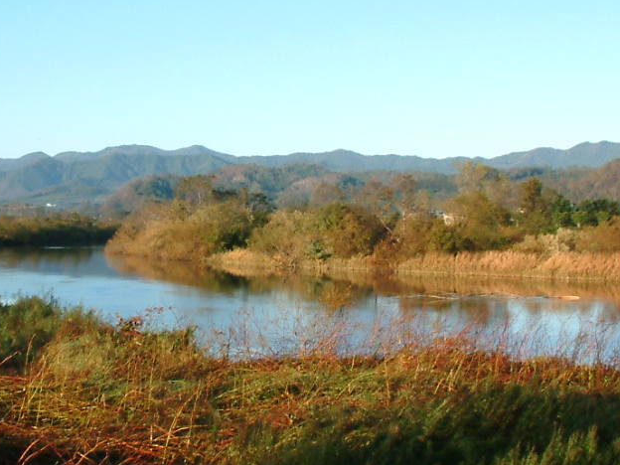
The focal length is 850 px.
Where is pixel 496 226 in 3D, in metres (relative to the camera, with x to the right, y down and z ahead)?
(8.77, -0.30, 40.10)

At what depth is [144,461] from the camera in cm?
500

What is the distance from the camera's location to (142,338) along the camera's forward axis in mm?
9424

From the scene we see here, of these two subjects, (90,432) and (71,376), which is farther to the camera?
(71,376)

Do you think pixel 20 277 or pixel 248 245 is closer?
pixel 20 277

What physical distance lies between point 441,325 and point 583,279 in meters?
22.8

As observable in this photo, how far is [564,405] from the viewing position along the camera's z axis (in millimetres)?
5653

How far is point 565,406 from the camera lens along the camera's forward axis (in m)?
5.65

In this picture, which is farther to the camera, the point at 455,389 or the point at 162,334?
the point at 162,334

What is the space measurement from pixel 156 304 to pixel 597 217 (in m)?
24.1

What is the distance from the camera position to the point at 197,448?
16.6ft

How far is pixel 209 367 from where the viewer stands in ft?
25.2

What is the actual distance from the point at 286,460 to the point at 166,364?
130 inches

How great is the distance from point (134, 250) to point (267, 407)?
153ft

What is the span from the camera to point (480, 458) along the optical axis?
4.73 m

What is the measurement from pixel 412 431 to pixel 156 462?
4.90 ft

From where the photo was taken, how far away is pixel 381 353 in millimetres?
8946

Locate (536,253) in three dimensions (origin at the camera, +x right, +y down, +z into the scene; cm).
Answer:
(920, 87, 3470)

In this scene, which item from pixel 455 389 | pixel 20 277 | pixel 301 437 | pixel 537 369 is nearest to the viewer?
pixel 301 437

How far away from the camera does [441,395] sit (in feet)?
18.7

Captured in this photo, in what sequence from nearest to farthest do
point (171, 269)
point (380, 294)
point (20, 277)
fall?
point (380, 294)
point (20, 277)
point (171, 269)

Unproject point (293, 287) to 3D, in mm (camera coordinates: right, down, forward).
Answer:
(-584, 1957, 30040)

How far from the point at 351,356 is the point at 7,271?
29533 millimetres
